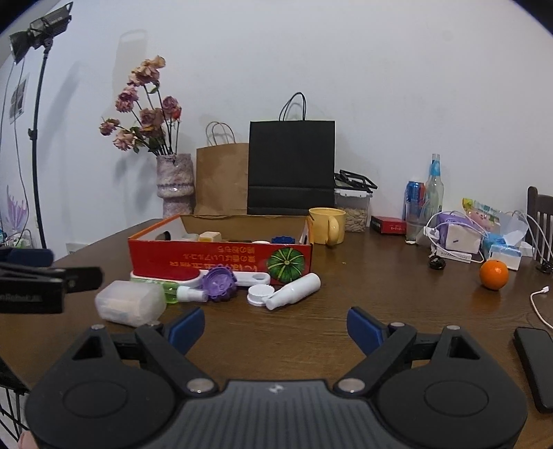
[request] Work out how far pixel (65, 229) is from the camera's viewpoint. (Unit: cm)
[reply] 112.8 centimetres
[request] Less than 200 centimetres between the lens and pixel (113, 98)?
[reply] yes
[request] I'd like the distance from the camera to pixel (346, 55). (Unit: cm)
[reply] 66.0 centimetres
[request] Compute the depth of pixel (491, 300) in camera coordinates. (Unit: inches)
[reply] 13.2 inches
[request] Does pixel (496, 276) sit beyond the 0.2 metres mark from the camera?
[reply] yes
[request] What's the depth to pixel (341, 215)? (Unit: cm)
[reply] 61.1 centimetres
